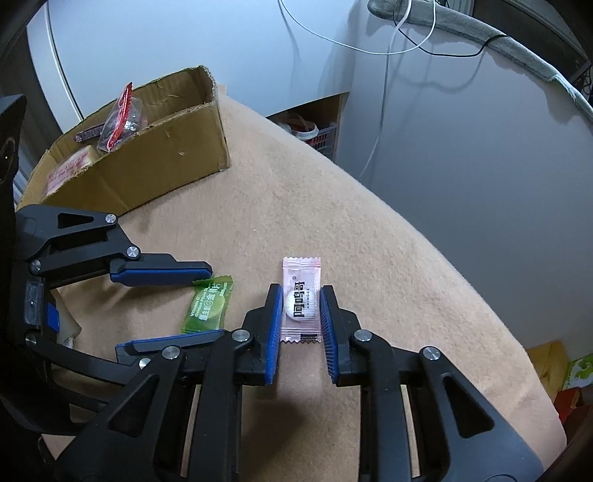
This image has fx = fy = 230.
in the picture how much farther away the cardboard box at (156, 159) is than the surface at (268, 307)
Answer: 0.039 meters.
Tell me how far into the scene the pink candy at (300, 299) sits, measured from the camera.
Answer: 0.121 meters.
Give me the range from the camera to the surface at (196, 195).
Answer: 0.166 meters.
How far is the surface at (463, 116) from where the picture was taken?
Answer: 0.335 meters.
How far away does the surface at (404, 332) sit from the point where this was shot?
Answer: 0.112 meters.
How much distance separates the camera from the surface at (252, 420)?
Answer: 0.088 meters.
